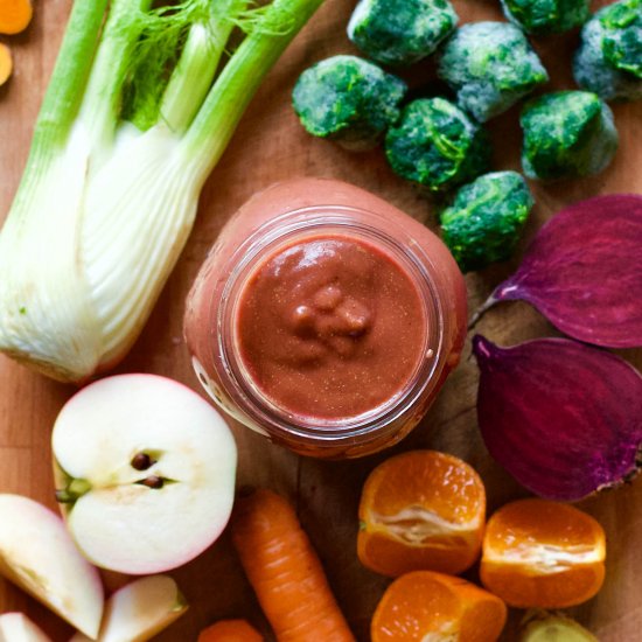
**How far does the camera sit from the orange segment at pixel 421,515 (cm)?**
Approximately 54.1 cm

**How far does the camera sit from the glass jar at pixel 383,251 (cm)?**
Approximately 47.1 cm

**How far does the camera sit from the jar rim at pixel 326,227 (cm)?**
Approximately 47.3 cm

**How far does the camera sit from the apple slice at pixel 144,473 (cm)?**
Approximately 52.1 cm

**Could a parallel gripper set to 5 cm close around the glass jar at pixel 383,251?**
No

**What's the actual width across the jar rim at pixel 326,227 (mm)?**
Approximately 77 mm

